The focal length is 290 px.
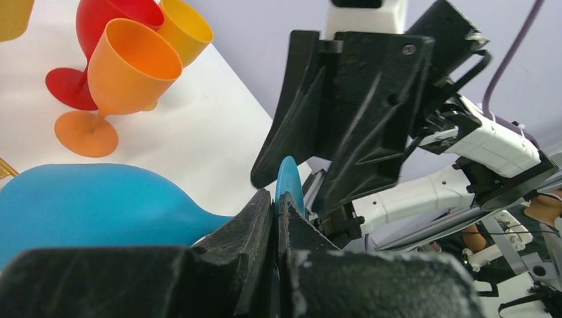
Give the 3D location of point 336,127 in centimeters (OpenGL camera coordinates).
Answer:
(4.3, 2.5, -23.0)

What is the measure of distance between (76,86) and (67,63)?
44mm

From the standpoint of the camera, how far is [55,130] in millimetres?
370

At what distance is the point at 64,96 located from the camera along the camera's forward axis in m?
0.403

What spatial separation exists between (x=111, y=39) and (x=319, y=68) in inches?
9.48

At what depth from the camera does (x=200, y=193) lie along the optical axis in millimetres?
489

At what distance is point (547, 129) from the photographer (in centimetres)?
64.8

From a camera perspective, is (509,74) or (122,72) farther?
(509,74)

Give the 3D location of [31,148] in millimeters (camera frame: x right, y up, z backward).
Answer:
(-288, 12, -341)

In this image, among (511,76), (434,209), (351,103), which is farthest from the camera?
(511,76)

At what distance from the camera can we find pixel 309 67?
0.210 m

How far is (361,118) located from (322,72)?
0.057 m

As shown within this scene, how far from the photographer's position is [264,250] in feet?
0.290

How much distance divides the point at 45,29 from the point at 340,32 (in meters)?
0.463

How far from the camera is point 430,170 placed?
74.7 centimetres

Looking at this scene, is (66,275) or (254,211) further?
(254,211)

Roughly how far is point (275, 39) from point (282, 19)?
0.166 ft

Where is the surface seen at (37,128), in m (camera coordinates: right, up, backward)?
(-0.295, 0.037, -0.358)

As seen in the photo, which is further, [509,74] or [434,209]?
[509,74]

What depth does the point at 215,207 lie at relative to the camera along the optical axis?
49.8 cm

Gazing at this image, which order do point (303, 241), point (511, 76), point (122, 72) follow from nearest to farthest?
point (303, 241)
point (122, 72)
point (511, 76)

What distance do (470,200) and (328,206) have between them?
411 millimetres

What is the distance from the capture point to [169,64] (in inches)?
14.01
